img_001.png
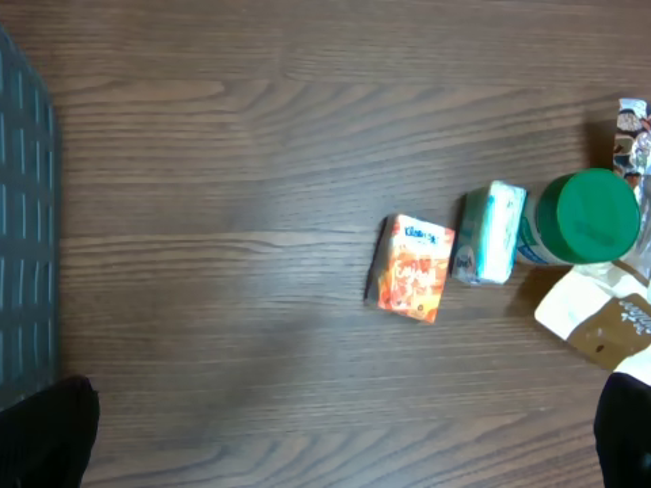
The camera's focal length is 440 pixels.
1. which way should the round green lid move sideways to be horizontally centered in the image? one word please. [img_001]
left
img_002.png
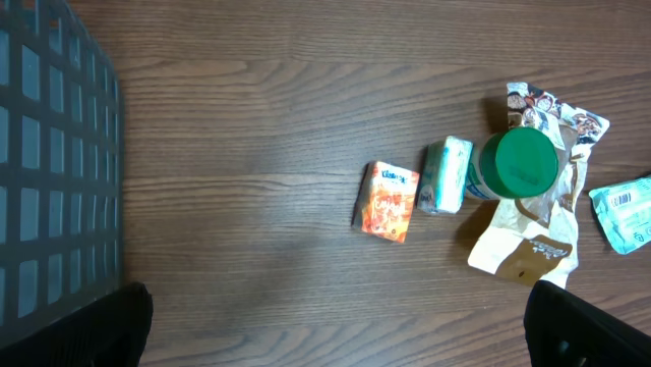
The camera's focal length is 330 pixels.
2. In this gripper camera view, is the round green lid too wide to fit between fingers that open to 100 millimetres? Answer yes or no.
no
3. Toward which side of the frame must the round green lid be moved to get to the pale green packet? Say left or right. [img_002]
right
